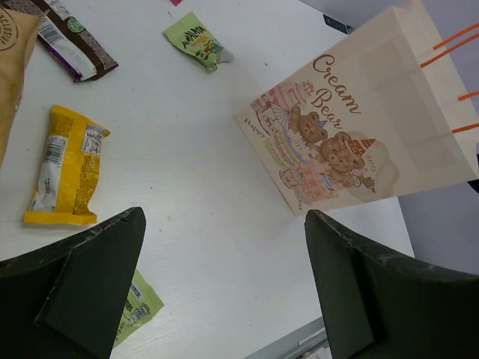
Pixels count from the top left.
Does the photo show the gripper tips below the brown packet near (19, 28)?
Yes.
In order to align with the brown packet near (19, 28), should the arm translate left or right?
Left.
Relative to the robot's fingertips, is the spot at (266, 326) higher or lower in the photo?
Lower.
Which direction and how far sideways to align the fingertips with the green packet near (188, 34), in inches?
Left 2.8 inches.
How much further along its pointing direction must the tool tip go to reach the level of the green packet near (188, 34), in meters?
0.406 meters.
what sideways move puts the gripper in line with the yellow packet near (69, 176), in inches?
Left 6.6 inches.
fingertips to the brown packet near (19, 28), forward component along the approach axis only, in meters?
0.185 meters.
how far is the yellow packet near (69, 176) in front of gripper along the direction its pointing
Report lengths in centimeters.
11.5 centimeters.
